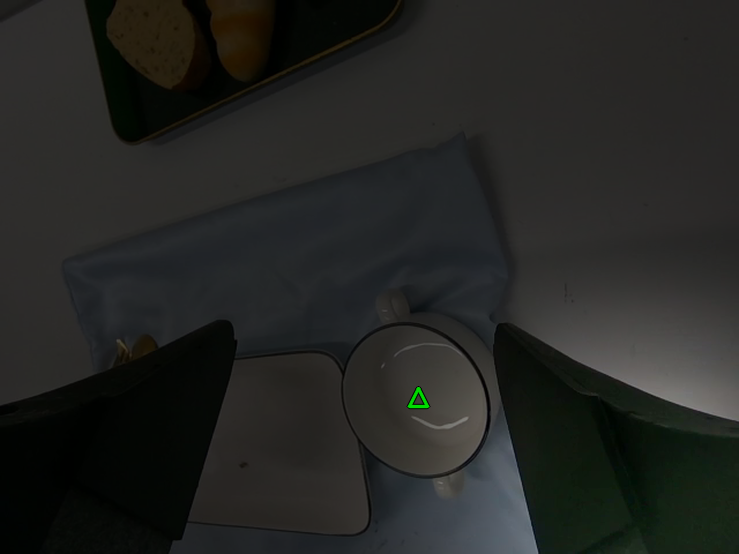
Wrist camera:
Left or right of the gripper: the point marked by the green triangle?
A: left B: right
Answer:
B
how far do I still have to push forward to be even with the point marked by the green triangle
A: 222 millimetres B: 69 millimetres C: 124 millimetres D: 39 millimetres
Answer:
B
